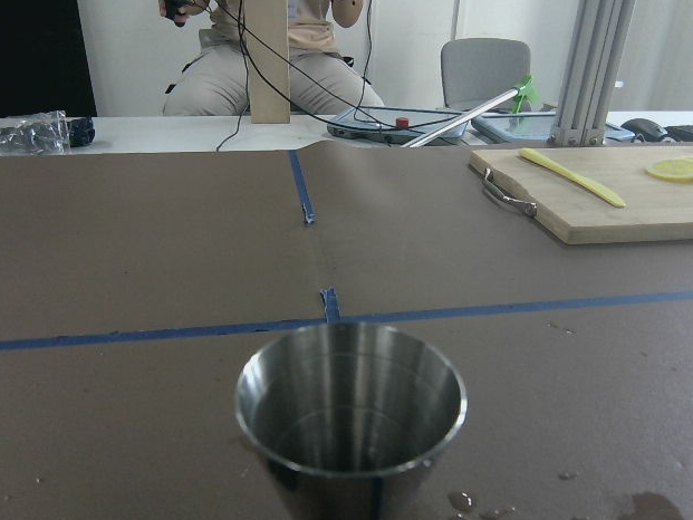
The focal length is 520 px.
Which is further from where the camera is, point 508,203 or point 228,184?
point 228,184

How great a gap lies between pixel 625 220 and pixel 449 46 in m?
1.841

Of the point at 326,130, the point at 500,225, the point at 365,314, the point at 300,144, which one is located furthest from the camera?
the point at 326,130

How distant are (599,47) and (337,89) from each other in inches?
37.06

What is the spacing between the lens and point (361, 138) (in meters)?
1.153

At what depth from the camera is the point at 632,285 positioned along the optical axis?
384 mm

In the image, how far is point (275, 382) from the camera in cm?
12.3

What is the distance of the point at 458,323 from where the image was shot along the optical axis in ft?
1.103

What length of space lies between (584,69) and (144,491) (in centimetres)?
69.4

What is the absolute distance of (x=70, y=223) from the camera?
0.459 m

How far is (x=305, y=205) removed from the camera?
0.507 m

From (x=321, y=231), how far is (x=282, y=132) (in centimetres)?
79.3

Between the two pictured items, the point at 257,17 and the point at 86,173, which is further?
the point at 257,17

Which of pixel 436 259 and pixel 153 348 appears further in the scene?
pixel 436 259

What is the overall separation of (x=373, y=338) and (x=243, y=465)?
138mm

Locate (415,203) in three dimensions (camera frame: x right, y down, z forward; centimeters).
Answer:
(6.9, -5.7, 52.1)

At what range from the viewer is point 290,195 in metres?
0.532

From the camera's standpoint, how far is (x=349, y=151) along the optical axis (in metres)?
0.680

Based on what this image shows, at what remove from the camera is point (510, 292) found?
37.0cm

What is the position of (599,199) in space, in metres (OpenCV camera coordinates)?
(0.243, -0.058, 0.498)

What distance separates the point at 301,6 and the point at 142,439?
1.581 meters

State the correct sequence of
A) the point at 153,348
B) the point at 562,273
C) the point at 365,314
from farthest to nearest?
the point at 562,273 → the point at 365,314 → the point at 153,348

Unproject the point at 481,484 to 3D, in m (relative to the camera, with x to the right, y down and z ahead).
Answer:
(0.059, 0.098, 0.226)
